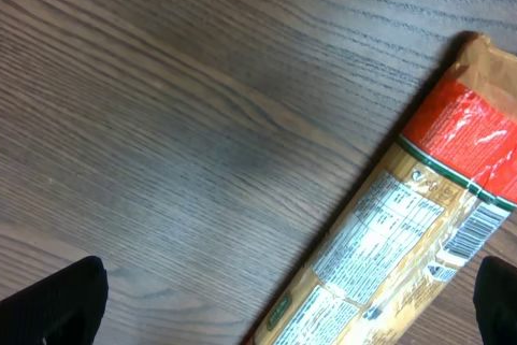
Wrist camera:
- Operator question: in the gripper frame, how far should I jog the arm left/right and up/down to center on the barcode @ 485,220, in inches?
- The sideways and vertical offset from the gripper's axis to the barcode @ 485,220 is 4.6 inches to the right and 2.0 inches down.
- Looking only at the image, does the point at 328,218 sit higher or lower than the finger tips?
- In the image, the point at 328,218 appears higher than the finger tips.
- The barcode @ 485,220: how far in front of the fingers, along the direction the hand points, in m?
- Roughly 0.093 meters.
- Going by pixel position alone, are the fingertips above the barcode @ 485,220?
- No.
